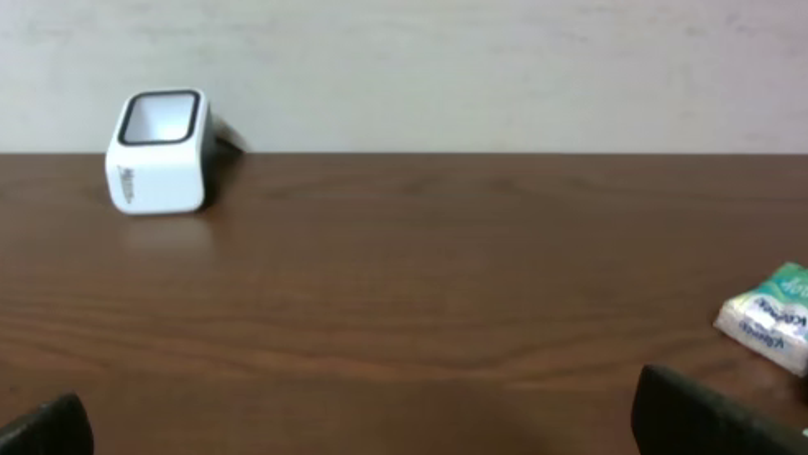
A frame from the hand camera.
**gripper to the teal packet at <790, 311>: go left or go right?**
Right.

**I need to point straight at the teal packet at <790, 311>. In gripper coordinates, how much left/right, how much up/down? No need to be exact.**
Right: 27 centimeters / down: 10 centimeters.

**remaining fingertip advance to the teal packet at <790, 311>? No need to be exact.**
20 centimeters.

